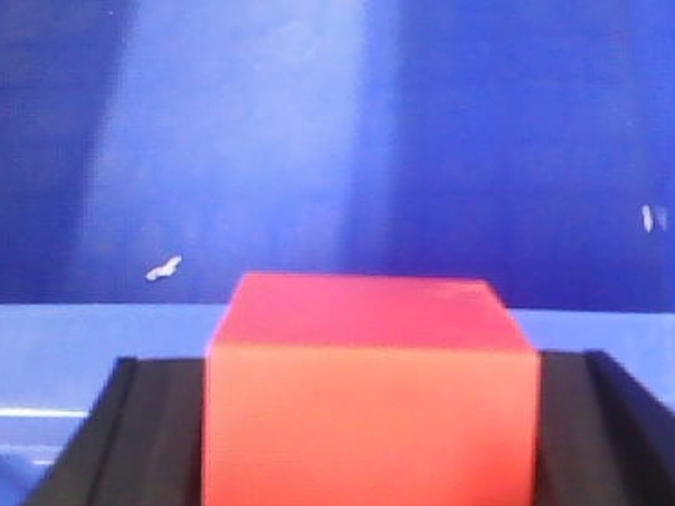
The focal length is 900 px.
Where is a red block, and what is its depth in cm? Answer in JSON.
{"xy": [369, 448], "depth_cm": 9.0}
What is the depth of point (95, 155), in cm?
41.1
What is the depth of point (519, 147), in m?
0.395
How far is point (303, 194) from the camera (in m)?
0.390
